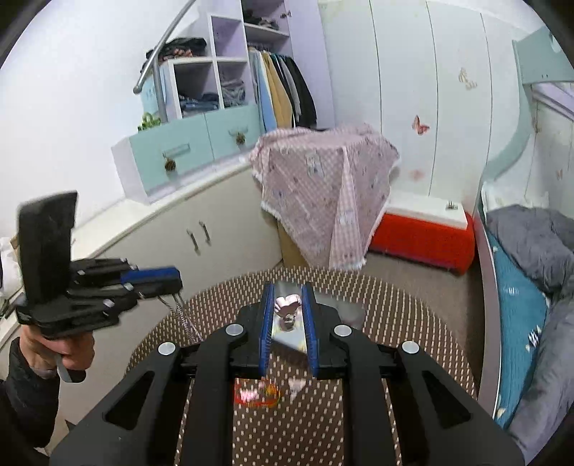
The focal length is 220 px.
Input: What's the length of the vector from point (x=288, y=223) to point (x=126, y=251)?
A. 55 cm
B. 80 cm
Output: B
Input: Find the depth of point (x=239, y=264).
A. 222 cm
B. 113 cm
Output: B
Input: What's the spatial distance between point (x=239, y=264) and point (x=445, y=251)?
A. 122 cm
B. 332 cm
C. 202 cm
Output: A
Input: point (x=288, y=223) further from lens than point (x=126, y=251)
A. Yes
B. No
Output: A
